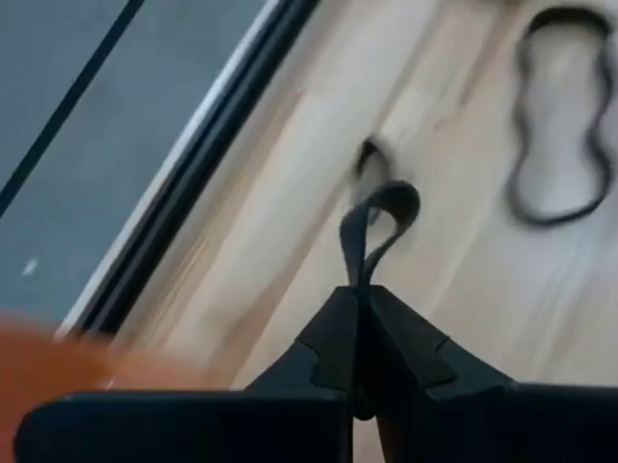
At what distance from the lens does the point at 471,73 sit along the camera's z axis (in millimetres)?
275

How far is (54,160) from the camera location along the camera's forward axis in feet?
4.965

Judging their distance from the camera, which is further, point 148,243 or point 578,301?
point 148,243

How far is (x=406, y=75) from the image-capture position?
0.287 meters

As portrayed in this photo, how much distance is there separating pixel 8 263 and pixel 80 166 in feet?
1.356

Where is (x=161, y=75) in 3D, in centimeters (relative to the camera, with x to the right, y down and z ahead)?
(-51.2, -54.4, 146.7)

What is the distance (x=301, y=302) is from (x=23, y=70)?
1.923 metres

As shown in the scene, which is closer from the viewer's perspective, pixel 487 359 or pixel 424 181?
pixel 487 359

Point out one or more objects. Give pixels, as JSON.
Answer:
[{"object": "small black rubber band", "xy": [375, 223]}]

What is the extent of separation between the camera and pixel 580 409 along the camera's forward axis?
34 millimetres

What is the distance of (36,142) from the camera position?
1551mm

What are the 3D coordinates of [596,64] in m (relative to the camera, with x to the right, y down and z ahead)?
(0.181, -0.105, 0.254)

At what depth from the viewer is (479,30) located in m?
0.281

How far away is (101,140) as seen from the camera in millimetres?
1473

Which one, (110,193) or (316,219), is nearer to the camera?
(316,219)

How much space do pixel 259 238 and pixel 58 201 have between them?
4.731 ft

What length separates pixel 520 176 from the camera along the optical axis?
0.818 feet

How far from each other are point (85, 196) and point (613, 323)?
5.026 feet
